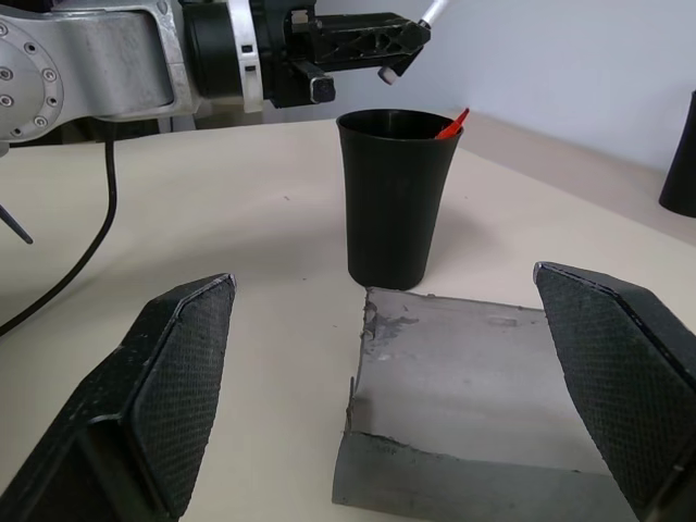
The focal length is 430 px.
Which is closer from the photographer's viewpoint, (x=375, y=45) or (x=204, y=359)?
(x=204, y=359)

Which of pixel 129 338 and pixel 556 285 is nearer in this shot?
pixel 129 338

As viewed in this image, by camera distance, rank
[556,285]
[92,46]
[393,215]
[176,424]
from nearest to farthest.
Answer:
[176,424] → [556,285] → [92,46] → [393,215]

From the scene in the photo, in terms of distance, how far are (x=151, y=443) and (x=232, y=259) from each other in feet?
0.98

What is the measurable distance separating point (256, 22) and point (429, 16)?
0.09m

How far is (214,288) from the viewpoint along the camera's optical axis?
3.57 inches

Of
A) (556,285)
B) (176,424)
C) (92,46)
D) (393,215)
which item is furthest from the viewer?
(393,215)

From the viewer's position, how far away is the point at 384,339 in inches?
9.96

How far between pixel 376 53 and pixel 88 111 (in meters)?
0.15

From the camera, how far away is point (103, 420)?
0.06 m

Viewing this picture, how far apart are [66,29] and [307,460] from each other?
0.22 m

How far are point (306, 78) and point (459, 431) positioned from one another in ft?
0.64

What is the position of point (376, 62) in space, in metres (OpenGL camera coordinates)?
(0.018, 0.108, -0.234)

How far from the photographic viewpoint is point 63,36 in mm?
188

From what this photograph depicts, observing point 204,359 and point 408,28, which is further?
point 408,28

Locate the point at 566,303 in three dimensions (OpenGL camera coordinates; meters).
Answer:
(0.046, -0.009, -0.089)

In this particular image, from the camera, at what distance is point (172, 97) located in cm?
21.4

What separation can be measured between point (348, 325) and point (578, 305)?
0.21 m

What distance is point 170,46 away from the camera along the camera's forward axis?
0.656ft

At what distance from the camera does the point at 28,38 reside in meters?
0.18

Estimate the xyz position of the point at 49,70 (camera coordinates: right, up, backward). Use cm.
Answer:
(-13.4, 8.7, -19.3)

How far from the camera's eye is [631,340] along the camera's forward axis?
0.07 m

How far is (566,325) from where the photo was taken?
89 mm
